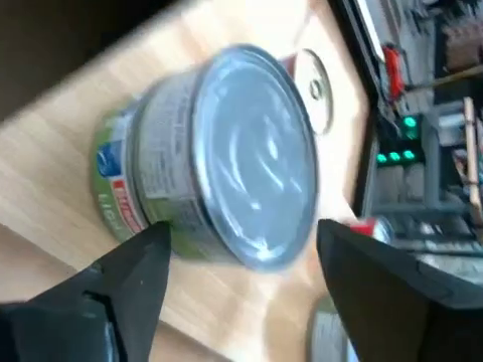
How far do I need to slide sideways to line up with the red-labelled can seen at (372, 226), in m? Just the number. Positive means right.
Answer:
+0.139
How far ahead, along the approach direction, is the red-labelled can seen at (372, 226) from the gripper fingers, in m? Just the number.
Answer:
0.179
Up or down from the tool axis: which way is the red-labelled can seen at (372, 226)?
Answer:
down
